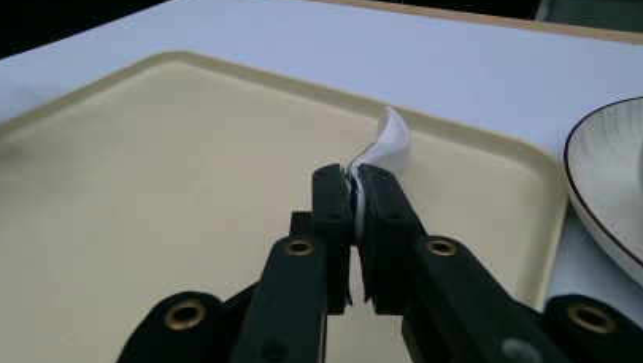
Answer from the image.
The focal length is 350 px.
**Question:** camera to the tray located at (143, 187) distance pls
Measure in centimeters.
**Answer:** 22 centimeters

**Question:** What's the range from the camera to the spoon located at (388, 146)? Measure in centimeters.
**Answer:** 17 centimeters

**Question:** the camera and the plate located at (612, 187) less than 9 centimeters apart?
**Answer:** nope

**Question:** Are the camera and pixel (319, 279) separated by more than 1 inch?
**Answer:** yep

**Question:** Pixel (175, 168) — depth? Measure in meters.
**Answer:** 0.24 meters

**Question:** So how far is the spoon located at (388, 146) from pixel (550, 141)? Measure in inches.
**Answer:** 5 inches

